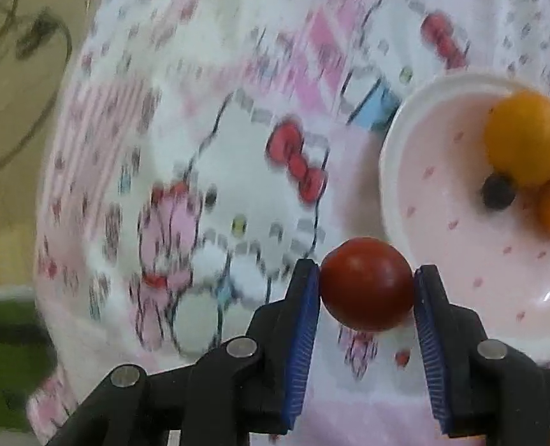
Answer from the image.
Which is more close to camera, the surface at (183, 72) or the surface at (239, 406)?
The surface at (239, 406) is closest.
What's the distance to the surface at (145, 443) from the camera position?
It's roughly 2.6 inches from the lens.
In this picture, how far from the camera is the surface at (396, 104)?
Roughly 9.0 inches.
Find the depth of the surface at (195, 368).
The camera is 3.1 inches from the surface at (195, 368).
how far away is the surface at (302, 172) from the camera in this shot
Close to 8.1 inches.
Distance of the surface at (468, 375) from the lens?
2.8 inches or so.
